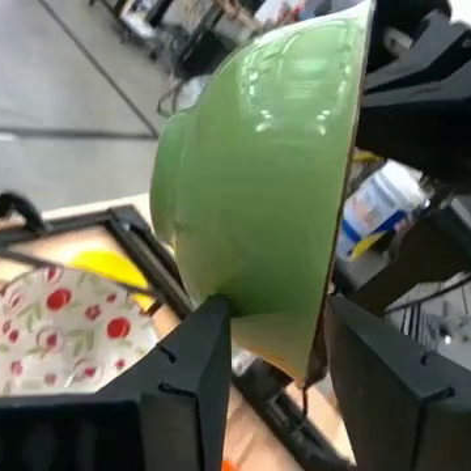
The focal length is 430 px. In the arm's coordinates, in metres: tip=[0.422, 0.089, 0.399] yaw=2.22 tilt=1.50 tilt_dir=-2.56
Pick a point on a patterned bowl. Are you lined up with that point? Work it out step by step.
Patterned bowl: pixel (66, 332)
Spot straight below the gripper: (269, 327)
Gap right in the image ≈ -0.020 m
Gap up in the image ≈ 0.139 m
Image right, in the arm's axes = (cos(yaw), sin(yaw)) = (cos(2.22), sin(2.22)) = (-0.605, 0.797)
Image up, in the arm's axes = (-sin(yaw), cos(yaw)) = (-0.797, -0.605)
Move = gap right × image right + gap up × image up = -0.020 × (-0.605, 0.797) + 0.139 × (-0.797, -0.605) = (-0.099, -0.100) m
Target = tip + move = (0.422, 0.089) + (-0.099, -0.100) = (0.323, -0.011) m
Distance to move = √((-0.099)² + (-0.100)²) = 0.141 m
Lined up (within 0.02 m)? 0.141 ≥ 0.02, so no
